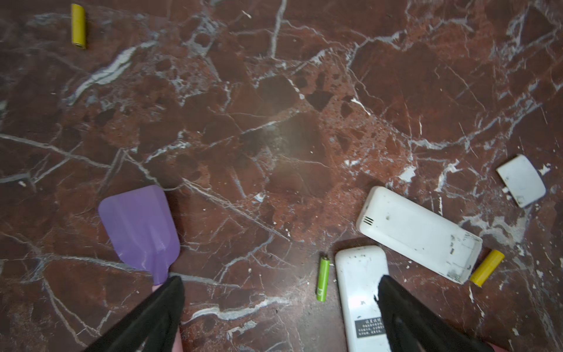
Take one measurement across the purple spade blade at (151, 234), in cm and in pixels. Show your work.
Real size ≈ 6.9 cm
Opposite edges: (113, 247), (174, 227)
Apparent size = √((174 − 113)² + (247 − 227)²) = 64 px
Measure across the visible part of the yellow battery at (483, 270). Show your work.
Real size ≈ 4.3 cm
Opposite edges: (474, 283), (499, 252)
Apparent size = √((499 − 474)² + (283 − 252)²) = 40 px
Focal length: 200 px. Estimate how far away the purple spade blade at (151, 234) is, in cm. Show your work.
Depth = focal length × real size / apparent size = 200 × 6.9 / 64 = 21.6 cm
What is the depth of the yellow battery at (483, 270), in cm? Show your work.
Depth = focal length × real size / apparent size = 200 × 4.3 / 40 = 21.5 cm
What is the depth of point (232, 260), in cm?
22.9
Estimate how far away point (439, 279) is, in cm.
22.8
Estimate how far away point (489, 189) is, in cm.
22.9
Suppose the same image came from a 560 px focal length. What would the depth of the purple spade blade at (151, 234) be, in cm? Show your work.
Depth = focal length × real size / apparent size = 560 × 6.9 / 64 = 60.4 cm
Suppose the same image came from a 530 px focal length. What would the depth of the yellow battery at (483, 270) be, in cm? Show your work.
Depth = focal length × real size / apparent size = 530 × 4.3 / 40 = 57.0 cm
